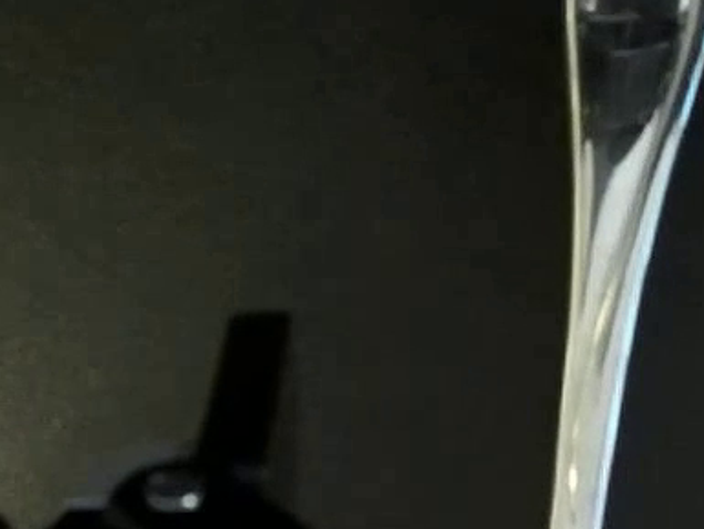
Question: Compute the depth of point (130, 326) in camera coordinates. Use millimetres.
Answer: about 243 mm

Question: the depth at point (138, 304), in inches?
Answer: about 9.5 in

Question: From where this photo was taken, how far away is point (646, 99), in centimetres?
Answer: about 20.9 cm

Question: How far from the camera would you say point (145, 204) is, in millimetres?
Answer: about 234 mm

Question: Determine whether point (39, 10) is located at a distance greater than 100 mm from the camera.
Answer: yes

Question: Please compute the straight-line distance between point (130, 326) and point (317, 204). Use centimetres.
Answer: about 4.3 cm

